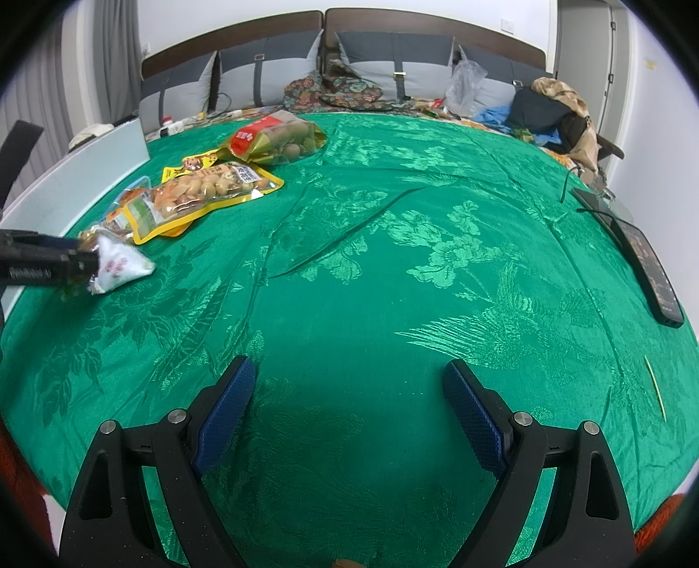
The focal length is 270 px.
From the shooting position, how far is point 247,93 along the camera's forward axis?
1.000 metres

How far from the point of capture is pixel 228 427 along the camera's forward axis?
0.262ft

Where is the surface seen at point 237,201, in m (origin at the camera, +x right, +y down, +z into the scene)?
(-0.099, -0.080, 0.224)

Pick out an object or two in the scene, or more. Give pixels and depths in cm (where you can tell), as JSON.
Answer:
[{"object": "black phone", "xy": [650, 271]}, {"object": "thin yellow stick", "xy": [657, 392]}, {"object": "white packet", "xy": [117, 262], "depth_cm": 14.4}]

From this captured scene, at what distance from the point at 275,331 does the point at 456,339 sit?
9.3 centimetres

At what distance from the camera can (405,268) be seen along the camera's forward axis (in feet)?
0.540

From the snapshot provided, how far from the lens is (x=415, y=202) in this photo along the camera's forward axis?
0.221 m

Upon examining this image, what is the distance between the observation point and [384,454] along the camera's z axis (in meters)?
0.093

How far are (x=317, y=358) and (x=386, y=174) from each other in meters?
0.213

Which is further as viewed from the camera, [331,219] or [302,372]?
[331,219]

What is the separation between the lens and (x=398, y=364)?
121 mm

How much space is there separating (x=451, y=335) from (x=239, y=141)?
28.0cm

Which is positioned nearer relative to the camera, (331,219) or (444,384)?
(444,384)

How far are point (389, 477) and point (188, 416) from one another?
0.077 meters

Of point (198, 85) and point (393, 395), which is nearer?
point (393, 395)

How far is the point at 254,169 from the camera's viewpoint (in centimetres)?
24.9

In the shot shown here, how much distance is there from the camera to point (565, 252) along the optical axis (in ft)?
0.594

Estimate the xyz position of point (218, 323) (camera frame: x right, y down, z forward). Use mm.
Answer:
(-70, 18, 136)
